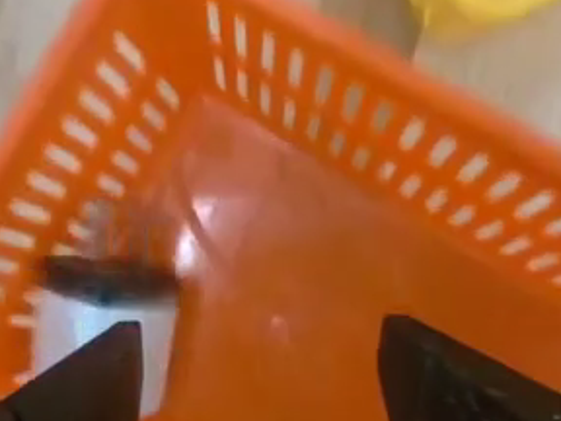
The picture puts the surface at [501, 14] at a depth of 5 inches.
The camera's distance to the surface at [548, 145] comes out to 5 inches.
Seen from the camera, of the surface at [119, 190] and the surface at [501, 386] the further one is the surface at [119, 190].
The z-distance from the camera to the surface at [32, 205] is 5 inches.
